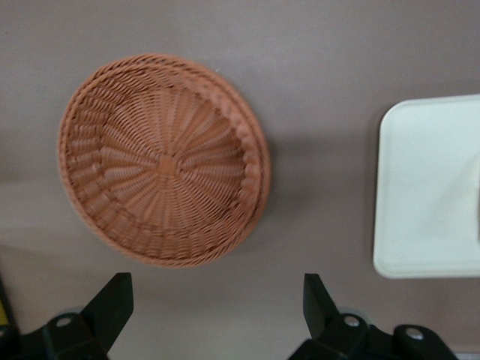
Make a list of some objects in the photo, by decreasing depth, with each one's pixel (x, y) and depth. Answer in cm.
brown wicker basket: [164, 160], 42.4 cm
white plastic tray: [427, 208], 42.2 cm

